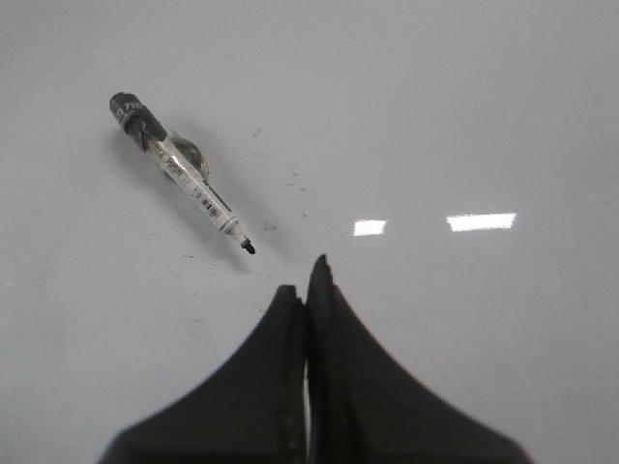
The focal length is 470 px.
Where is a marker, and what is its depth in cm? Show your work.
Position in the image: (185, 174)
Opposite edges: (175, 183), (202, 156)
Size in the image = sqrt((202 - 175)**2 + (183 - 156)**2) = 38 px
Actual size ~ 2.7 cm
Depth = focal length * actual size / size in the image = 470 * 2.7 / 38 = 33.4 cm
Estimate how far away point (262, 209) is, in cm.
33.3
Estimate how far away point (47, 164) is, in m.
0.34
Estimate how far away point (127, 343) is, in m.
0.33
